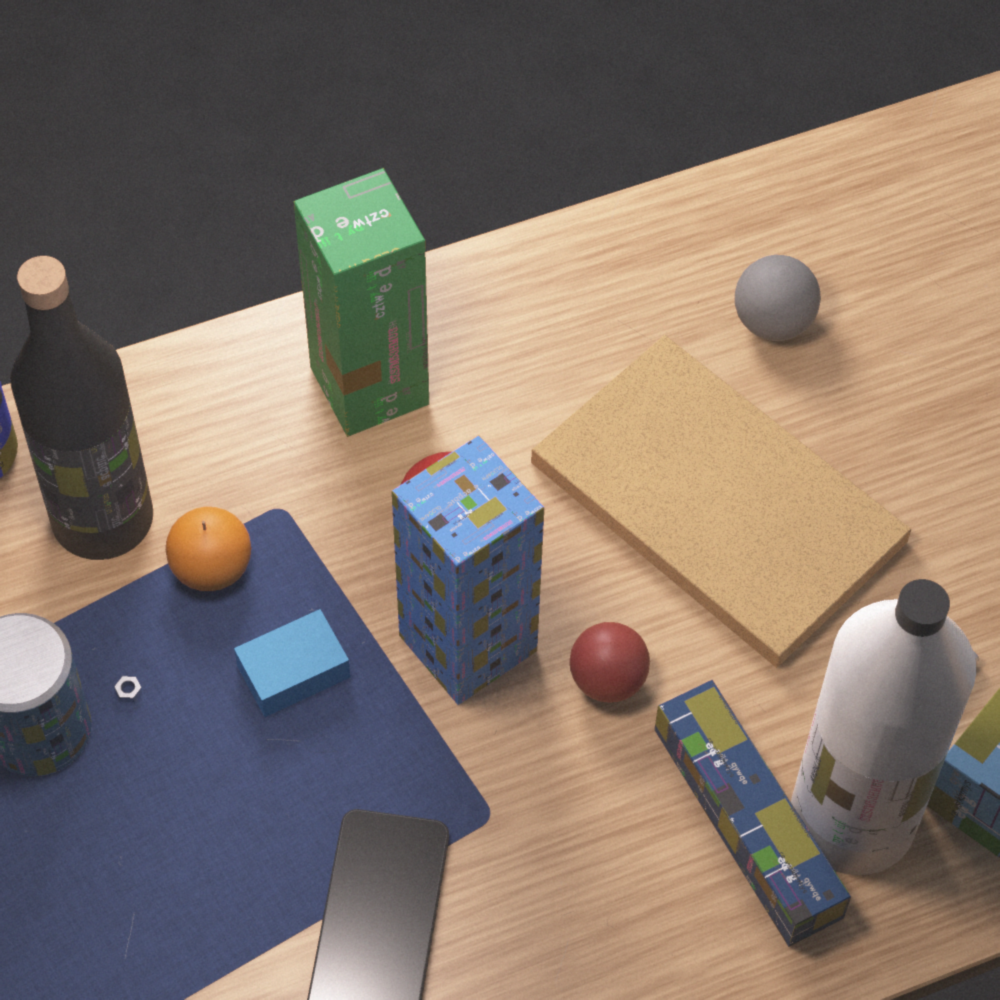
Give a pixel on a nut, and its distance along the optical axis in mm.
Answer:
[125,683], 1746 mm

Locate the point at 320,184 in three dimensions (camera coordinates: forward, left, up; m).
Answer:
(3.100, 0.226, 0.397)

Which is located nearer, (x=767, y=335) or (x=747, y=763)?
(x=747, y=763)

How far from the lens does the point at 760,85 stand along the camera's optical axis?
3.190 m

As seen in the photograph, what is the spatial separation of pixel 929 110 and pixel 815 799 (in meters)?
0.673

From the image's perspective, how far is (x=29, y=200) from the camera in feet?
10.113

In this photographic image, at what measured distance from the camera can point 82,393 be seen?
5.363 ft

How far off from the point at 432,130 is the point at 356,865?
5.380 feet

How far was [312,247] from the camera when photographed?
5.621 feet

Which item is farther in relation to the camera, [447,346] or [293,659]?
[447,346]

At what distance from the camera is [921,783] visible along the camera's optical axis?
1.567m

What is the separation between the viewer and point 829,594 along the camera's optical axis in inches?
69.76

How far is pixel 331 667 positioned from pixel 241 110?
157.3cm

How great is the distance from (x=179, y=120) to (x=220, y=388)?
134.5cm

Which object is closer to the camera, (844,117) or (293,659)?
(293,659)

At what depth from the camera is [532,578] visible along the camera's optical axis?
5.467 feet

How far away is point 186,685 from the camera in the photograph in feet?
5.745

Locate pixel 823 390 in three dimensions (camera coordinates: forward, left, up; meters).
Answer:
(1.886, -0.248, 0.084)
